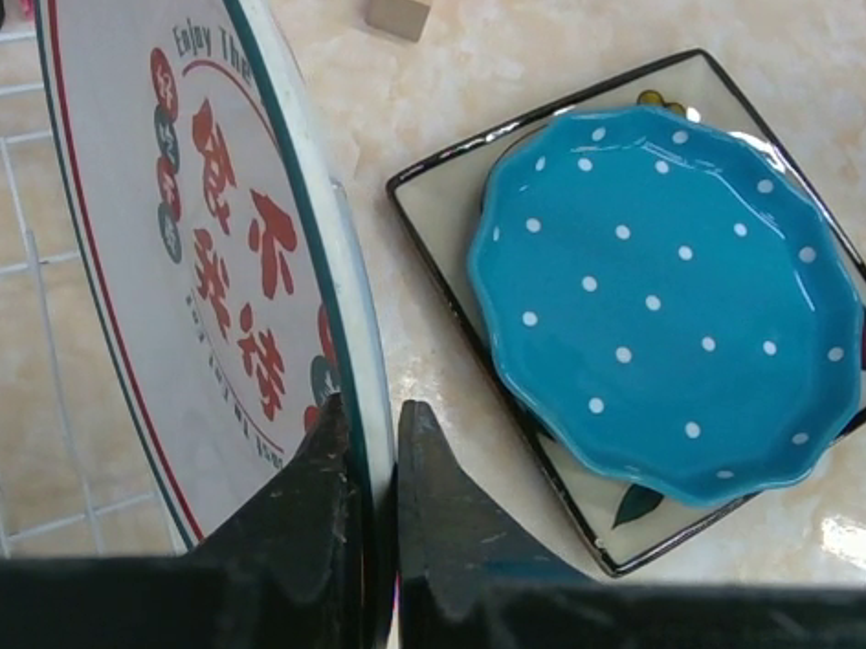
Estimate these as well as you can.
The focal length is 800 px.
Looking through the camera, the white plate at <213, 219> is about 17.0 cm away.
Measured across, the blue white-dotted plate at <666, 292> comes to 19.4 cm.
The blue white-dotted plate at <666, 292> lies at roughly 38.2 cm from the camera.
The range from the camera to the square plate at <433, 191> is 38.3 cm.
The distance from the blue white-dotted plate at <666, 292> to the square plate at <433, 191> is 12.3 cm.
